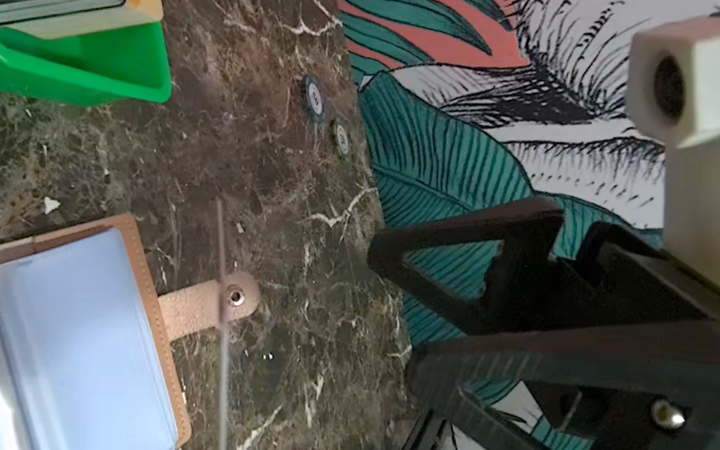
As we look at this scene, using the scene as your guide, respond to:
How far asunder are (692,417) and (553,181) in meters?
0.528

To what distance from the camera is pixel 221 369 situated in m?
0.296

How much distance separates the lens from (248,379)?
31.9cm

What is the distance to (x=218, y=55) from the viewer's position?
0.359 meters

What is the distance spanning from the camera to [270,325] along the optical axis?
35.8 cm

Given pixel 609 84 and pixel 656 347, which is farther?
pixel 609 84

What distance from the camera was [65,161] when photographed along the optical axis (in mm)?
214

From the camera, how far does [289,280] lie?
39.6 cm

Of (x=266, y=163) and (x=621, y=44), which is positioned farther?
(x=621, y=44)

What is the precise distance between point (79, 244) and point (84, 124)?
59mm

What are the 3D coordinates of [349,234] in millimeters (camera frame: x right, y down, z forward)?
(-16, 9, 529)

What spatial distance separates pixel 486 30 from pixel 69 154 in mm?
553

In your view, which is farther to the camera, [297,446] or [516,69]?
[516,69]

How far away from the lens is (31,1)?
17.6 cm

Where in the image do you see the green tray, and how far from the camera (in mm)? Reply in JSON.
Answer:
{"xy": [40, 66], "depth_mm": 161}

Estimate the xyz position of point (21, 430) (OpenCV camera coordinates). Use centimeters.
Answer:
(-11.4, 6.5, 16.3)

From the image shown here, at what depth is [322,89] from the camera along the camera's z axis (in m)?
0.535

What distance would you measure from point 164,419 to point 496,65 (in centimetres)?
56.1
